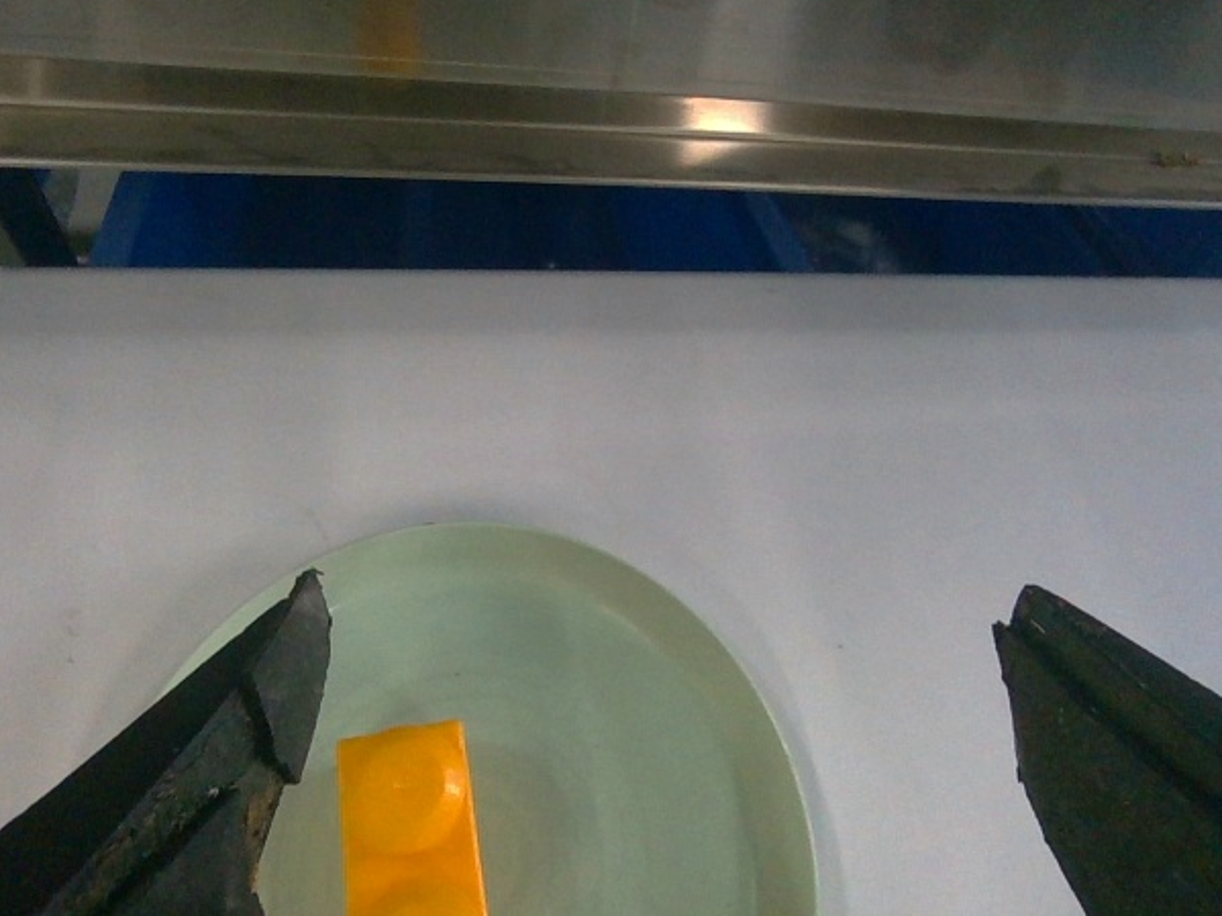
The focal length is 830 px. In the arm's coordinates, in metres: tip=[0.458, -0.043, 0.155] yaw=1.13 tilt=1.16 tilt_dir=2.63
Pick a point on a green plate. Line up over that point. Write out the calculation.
Green plate: at (590, 713)
Going straight down, the gripper lands at: (536, 852)
Error right in the picture ≈ 0.015 m
Error up in the picture ≈ 0.037 m
Picture right, in the arm's axes = (cos(yaw), sin(yaw)) = (cos(1.13), sin(1.13)) = (0.427, 0.904)
Picture up, in the arm's axes = (-sin(yaw), cos(yaw)) = (-0.904, 0.427)
Move = error right × picture right + error up × picture up = 0.015 × (0.427, 0.904) + 0.037 × (-0.904, 0.427) = (-0.027, 0.029) m
New position = tip + move = (0.458, -0.043) + (-0.027, 0.029) = (0.431, -0.014) m
Length of the move = √((-0.027)² + 0.029²) = 0.040 m
Lined up before the move (within 0.02 m)? 0.040 ≥ 0.02, so no
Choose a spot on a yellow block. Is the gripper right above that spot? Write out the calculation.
Yellow block: at (409, 825)
Going straight down, the gripper lands at: (536, 852)
Error right in the picture ≈ -0.032 m
Error up in the picture ≈ -0.005 m, ignoring height (the point only appears above the landing spot because of the viewpoint)
Picture right, in the arm's axes = (cos(yaw), sin(yaw)) = (cos(1.13), sin(1.13)) = (0.427, 0.904)
Picture up, in the arm's axes = (-sin(yaw), cos(yaw)) = (-0.904, 0.427)
Move = error right × picture right + error up × picture up = -0.032 × (0.427, 0.904) + (-0.005) × (-0.904, 0.427) = (-0.009, -0.031) m
New position = tip + move = (0.458, -0.043) + (-0.009, -0.031) = (0.449, -0.074) m
Length of the move = √((-0.009)² + (-0.031)²) = 0.032 m
Lined up (within 0.02 m)? 0.032 ≥ 0.02, so no
